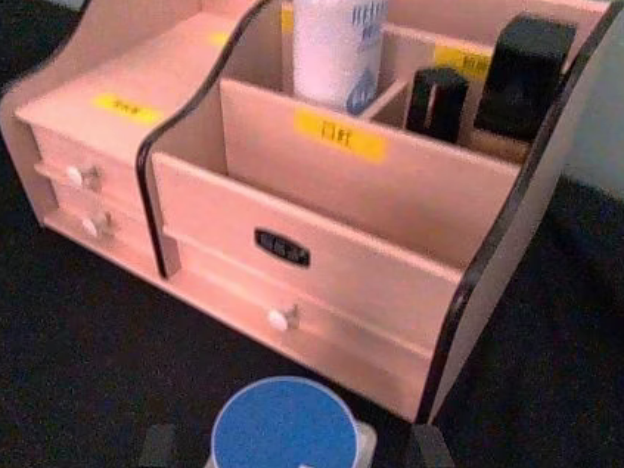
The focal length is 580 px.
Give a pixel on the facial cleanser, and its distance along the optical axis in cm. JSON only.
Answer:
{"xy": [338, 6], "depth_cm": 26.2}

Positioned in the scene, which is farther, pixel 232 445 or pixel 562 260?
pixel 562 260

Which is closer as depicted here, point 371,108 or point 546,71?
point 546,71

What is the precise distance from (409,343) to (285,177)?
11.7cm

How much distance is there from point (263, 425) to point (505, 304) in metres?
0.176

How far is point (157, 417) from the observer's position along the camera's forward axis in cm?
27.3

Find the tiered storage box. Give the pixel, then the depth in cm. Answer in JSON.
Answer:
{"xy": [360, 242], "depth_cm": 23.7}

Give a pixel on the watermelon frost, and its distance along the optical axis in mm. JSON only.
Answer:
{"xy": [286, 458], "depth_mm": 202}

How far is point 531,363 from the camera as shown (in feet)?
0.984

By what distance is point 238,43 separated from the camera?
0.311m

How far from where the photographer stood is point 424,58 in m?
0.306

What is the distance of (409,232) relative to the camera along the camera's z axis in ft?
0.973

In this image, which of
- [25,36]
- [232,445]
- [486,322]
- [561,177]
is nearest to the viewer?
[232,445]

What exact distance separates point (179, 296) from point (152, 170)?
3.08 inches

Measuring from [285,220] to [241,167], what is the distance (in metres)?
0.093

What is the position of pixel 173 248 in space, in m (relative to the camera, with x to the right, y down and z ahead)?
(-0.078, 0.008, 0.323)

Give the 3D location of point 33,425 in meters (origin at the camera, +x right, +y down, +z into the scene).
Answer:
(-0.135, 0.093, 0.267)

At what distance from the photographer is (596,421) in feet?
0.904

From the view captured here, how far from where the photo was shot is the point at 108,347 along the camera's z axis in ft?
0.998

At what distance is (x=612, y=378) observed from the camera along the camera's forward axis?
293mm
